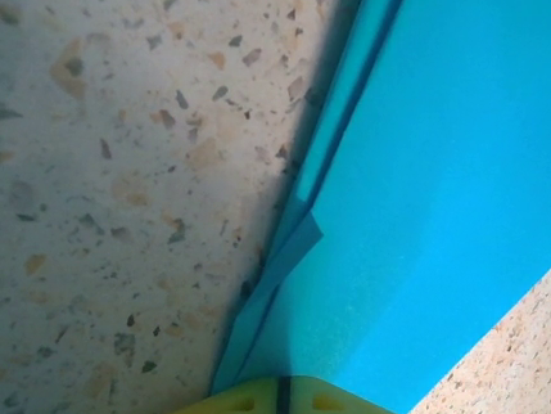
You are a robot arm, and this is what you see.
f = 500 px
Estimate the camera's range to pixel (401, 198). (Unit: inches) Around 3.7in.
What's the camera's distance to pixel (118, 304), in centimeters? 6.9cm.
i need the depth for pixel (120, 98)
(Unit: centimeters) Maybe 6.1cm.
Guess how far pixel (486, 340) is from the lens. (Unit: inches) Approximately 5.5in.
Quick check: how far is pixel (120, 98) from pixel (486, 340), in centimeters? Straight line: 12.2cm.
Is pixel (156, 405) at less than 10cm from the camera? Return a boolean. True
